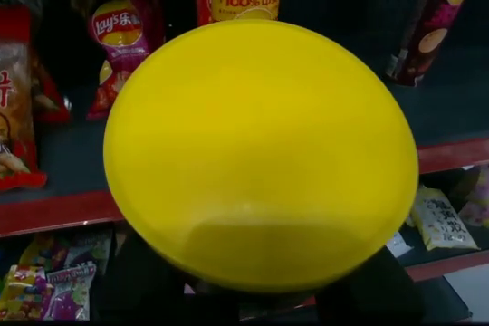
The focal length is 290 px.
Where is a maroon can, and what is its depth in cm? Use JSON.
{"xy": [424, 22], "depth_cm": 47.3}
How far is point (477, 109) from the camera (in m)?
0.459
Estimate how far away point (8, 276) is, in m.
0.693
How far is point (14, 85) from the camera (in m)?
0.381
